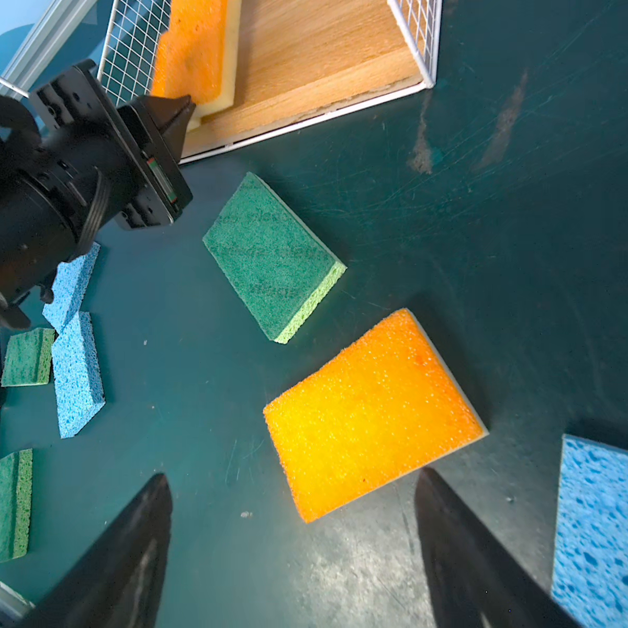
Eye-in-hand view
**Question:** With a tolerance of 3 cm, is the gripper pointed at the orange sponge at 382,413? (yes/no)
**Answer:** No

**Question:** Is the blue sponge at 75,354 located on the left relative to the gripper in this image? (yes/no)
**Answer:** Yes

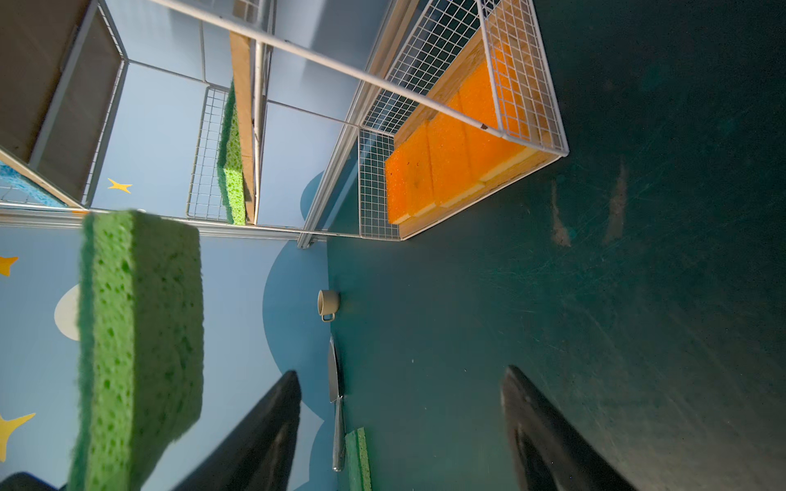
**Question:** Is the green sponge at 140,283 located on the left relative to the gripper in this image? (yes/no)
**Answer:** Yes

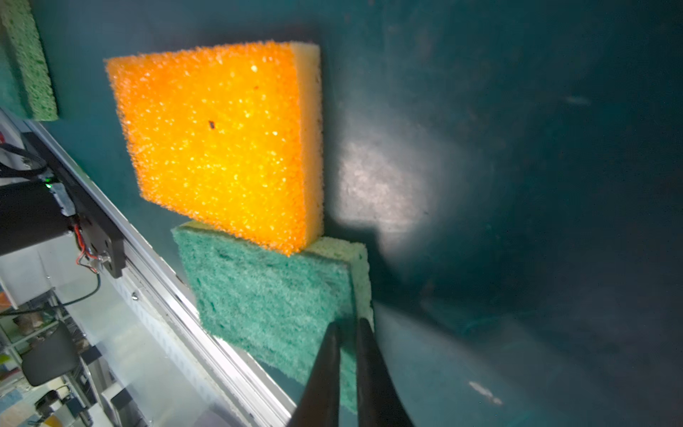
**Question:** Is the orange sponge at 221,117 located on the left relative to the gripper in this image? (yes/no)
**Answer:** Yes

